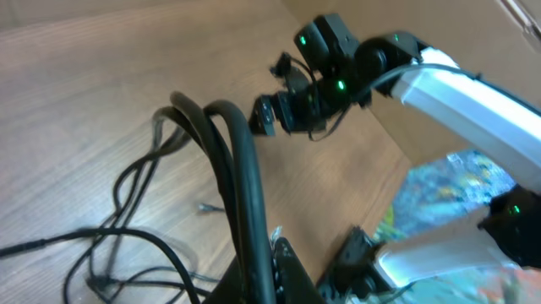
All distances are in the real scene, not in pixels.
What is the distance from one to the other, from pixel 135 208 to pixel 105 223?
5.0cm

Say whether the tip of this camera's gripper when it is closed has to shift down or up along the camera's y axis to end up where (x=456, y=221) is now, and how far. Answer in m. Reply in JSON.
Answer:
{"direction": "down", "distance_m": 0.059}

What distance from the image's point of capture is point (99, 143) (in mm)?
483

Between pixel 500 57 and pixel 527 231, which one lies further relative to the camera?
pixel 500 57

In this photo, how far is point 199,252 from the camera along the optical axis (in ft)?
1.618

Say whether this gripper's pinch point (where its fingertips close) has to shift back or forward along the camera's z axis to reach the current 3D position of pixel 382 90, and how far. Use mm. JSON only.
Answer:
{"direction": "forward", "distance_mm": 245}

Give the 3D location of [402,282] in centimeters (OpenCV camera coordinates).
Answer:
(20.8, 20.6, 43.2)

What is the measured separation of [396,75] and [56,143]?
52.4 cm

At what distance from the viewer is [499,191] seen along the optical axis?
84.5 cm

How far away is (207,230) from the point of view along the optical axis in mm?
516

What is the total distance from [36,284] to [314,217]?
509 millimetres

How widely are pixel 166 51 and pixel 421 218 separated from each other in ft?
3.445

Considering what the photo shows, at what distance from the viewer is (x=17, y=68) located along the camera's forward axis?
466mm

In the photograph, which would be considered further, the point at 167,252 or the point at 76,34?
the point at 76,34

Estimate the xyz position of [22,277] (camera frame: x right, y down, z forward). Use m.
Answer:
(-0.336, 0.169, 0.368)

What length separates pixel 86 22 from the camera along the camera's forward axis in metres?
0.564

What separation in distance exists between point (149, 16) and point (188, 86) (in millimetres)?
204

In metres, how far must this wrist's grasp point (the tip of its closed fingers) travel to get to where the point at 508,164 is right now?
0.319

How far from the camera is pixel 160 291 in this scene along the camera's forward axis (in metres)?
0.439

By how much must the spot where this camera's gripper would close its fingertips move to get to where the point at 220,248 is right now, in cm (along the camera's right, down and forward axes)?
(-9.5, 14.7, 41.9)

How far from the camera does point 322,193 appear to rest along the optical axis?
0.695 meters

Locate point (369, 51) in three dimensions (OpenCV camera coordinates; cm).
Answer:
(11.6, -11.9, 32.3)

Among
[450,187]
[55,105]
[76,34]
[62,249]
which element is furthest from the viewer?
[450,187]

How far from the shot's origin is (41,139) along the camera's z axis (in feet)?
1.450

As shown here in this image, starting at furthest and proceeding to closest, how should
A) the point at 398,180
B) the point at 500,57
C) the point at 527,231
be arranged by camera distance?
the point at 398,180, the point at 500,57, the point at 527,231

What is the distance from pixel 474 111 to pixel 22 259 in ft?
1.963
